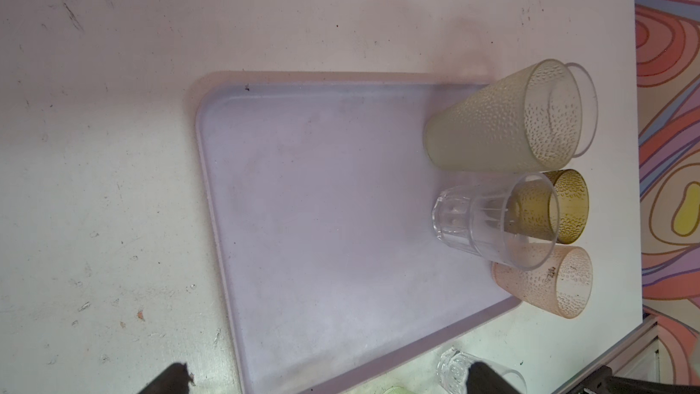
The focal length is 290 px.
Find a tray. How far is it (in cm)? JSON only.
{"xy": [349, 291], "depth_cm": 28.6}
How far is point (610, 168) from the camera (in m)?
0.493
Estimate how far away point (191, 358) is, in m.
0.230
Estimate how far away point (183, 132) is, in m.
0.219
